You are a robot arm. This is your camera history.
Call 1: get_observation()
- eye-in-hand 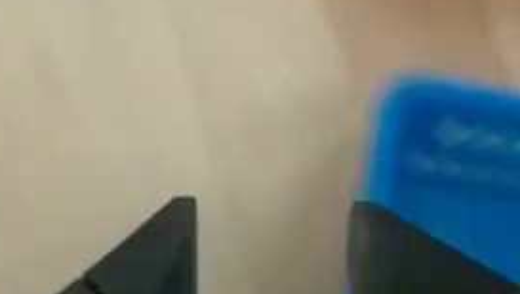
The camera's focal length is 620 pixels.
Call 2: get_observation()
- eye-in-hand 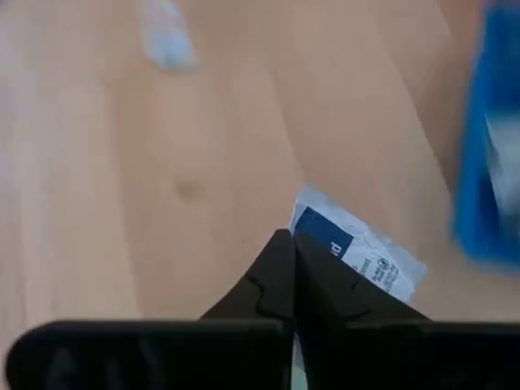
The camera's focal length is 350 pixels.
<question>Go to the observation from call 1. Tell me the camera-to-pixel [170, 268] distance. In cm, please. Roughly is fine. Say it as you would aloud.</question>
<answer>eight centimetres</answer>
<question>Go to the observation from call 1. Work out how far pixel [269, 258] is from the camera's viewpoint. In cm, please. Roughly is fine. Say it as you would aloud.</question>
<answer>eighteen centimetres</answer>
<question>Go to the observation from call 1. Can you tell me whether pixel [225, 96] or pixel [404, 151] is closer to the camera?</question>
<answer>pixel [404, 151]</answer>
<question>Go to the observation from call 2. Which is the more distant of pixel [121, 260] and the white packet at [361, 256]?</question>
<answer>pixel [121, 260]</answer>
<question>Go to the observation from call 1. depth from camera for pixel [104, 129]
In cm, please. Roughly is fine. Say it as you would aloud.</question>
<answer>nineteen centimetres</answer>
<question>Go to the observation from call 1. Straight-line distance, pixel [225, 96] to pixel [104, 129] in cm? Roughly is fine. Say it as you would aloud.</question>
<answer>four centimetres</answer>
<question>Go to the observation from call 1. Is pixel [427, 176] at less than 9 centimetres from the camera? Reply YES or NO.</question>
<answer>NO</answer>
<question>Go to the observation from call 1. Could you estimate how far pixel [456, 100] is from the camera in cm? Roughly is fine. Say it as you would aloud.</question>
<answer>thirteen centimetres</answer>
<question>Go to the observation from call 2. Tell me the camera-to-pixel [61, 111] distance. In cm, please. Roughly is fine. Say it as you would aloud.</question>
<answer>thirty-one centimetres</answer>
